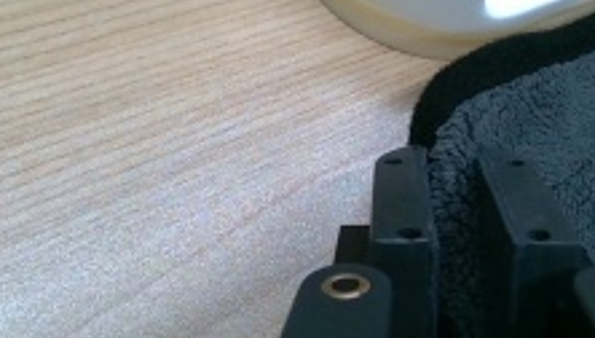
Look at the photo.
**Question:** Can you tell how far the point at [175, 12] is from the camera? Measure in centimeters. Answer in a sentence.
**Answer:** Seen from the camera, the point at [175, 12] lies at a depth of 13.1 cm.

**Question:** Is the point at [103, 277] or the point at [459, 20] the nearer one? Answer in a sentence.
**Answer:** Between the point at [103, 277] and the point at [459, 20], the one closer to the camera is the point at [103, 277].

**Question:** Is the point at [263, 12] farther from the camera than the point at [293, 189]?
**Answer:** yep

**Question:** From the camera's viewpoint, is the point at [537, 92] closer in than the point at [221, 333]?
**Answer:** nope

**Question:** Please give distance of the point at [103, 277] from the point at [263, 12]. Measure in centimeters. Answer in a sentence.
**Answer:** distance from the point at [103, 277] to the point at [263, 12] is roughly 6.8 cm

